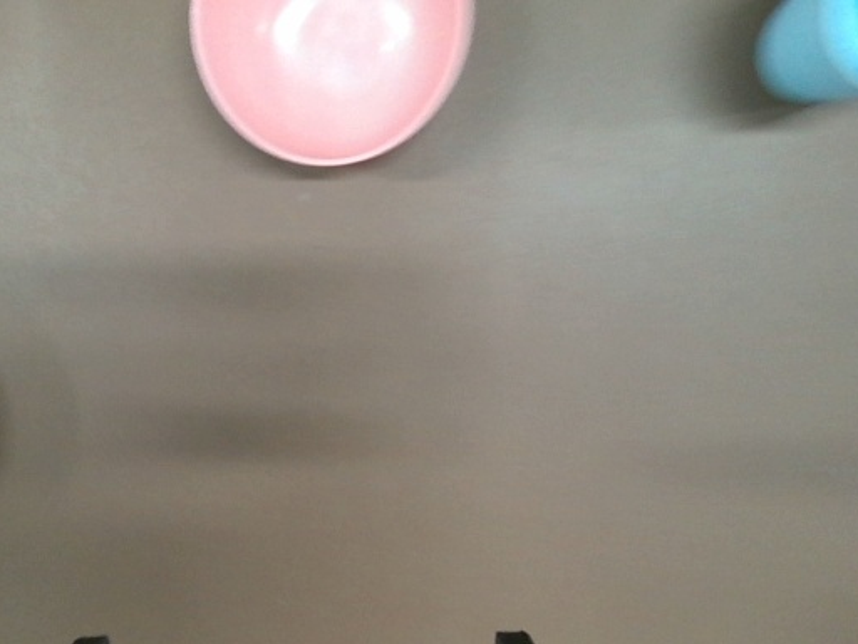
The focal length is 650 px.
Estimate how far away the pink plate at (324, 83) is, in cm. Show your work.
Actual size ≈ 12.6 cm
Opposite edges: (203, 83), (453, 83)
Apparent size = 453 − 203 = 250 px
Distance = focal length × actual size ÷ apparent size = 650 × 12.6 ÷ 250 = 32.8 cm
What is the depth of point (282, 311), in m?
0.41
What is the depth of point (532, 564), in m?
0.43
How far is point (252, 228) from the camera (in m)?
0.40
